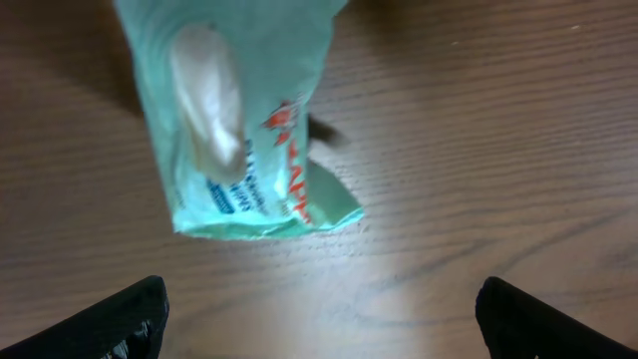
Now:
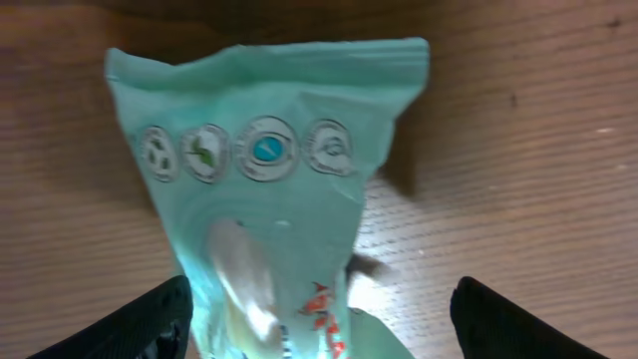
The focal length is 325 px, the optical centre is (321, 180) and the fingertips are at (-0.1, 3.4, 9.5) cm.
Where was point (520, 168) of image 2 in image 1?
[485, 23]
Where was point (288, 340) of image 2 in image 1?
[252, 154]
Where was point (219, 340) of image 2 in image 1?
[181, 169]
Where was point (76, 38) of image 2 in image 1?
out of view
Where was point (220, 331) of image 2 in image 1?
[182, 159]
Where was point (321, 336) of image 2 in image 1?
[282, 152]
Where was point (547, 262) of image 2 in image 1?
[497, 124]
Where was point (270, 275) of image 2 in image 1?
[237, 83]
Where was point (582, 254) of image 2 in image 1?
[528, 117]
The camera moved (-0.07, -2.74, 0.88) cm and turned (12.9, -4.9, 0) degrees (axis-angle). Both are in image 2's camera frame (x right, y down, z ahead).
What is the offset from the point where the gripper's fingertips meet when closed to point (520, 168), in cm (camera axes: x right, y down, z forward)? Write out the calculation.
Match in image 1: (485, 23)
Lens distortion: small
Without the rotation = (485, 23) rotated by (-12.9, 4.9, 0) degrees = (507, 101)
Parallax in y = 101 - 168 = -67 px
Pixels from centre = 101 - 180 = -79 px
Depth = (focal length * move down - pixels from centre * move ahead) / parallax = (325 * (-2.74) - (-79) * 0.88) / (-67) = (-890.5 - (-69.52)) / (-67) = -820.98 / (-67) = 12.3 cm
Right of the camera = (x - centre x) * depth / focal length = (520 - 321) * 12.3 / 325 = 7.5 cm
Down from the camera = (y - centre y) * depth / focal length = (168 - 180) * 12.3 / 325 = -0.5 cm
Offset = (right, down, depth) - fingertips = (7.5, -0.5, 12.3) - (-0.1, 3.4, 9.5) = (7.6, -3.9, 2.8) cm
Between the fingers? no
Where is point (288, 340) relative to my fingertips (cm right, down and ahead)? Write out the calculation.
Match in image 1: (252, 154)
Lens distortion: small
Without the rotation = (252, 154) rotated by (-12.9, 4.9, 0) degrees = (280, 227)
Parallax in y = 227 - 340 = -113 px
Pixels from centre = 227 - 180 = 47 px
Depth = (focal length * move down - pixels from centre * move ahead) / parallax = (325 * (-2.74) - 47 * 0.88) / (-113) = (-890.5 - 41.36) / (-113) = -931.86 / (-113) = 8.2 cm
Right of the camera = (x - centre x) * depth / focal length = (288 - 321) * 8.2 / 325 = -0.8 cm
Down from the camera = (y - centre y) * depth / focal length = (340 - 180) * 8.2 / 325 = 4.0 cm
Offset = (right, down, depth) - fingertips = (-0.8, 4.0, 8.2) - (-0.1, 3.4, 9.5) = (-0.7, 0.6, -1.3) cm
Between the fingers? yes
